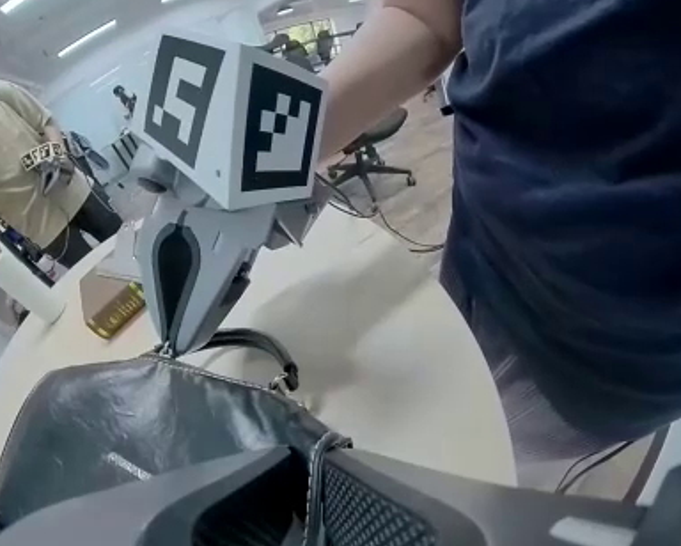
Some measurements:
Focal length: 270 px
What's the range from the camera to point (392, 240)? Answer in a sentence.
It's roughly 0.324 m from the lens.
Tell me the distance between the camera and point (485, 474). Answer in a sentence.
I'd say 0.146 m.
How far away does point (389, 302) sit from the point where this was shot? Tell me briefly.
Close to 0.262 m.
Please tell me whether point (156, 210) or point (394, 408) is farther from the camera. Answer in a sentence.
It's point (394, 408).
